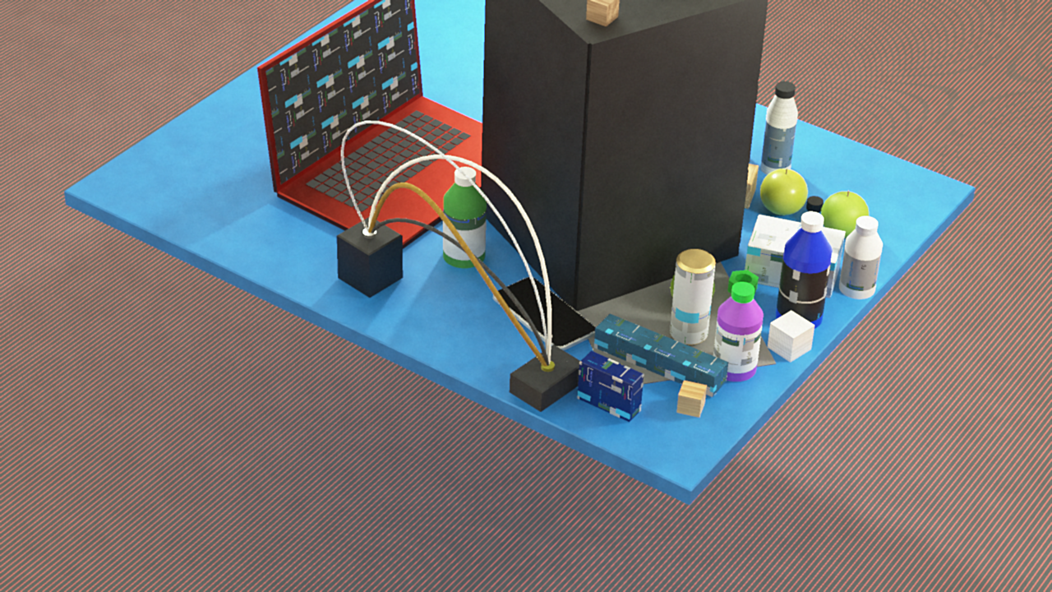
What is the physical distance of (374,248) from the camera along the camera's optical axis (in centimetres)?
309.7

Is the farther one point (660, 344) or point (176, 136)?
point (176, 136)

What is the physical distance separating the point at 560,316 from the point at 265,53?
6.359 feet

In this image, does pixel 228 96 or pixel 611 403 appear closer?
pixel 611 403

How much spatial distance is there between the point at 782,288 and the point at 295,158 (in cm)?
76.9

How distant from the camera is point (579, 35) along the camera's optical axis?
9.413 ft

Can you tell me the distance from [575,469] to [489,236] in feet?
2.286

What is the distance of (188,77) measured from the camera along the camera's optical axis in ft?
15.633

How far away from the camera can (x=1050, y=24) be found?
5055mm

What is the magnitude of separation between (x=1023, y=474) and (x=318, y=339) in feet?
4.249

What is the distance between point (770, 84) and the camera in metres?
4.817

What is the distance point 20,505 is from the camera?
3.709 metres

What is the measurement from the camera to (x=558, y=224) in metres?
3.085

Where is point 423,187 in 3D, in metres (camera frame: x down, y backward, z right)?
(-0.165, -3.335, -0.155)

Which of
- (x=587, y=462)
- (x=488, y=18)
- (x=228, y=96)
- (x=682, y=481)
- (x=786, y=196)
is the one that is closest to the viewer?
(x=682, y=481)

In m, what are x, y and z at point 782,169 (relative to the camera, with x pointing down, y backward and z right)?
(-0.189, -3.309, 0.386)

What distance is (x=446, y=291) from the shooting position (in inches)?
124.19
